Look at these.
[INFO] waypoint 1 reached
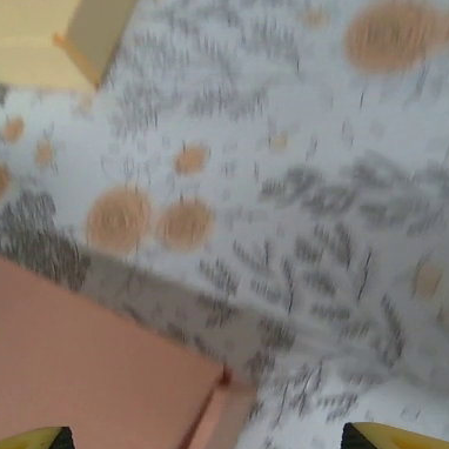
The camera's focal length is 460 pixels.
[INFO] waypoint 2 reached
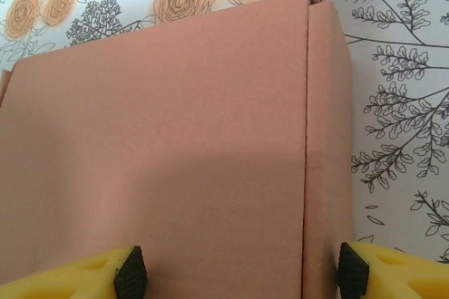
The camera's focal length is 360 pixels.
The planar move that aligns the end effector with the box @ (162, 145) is 0.9 inches left and 0.8 inches up.
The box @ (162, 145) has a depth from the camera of 4.2 inches.
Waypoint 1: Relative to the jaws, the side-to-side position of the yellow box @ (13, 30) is 4.4 inches left.
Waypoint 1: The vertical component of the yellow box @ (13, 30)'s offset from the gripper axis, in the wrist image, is 3.4 inches up.
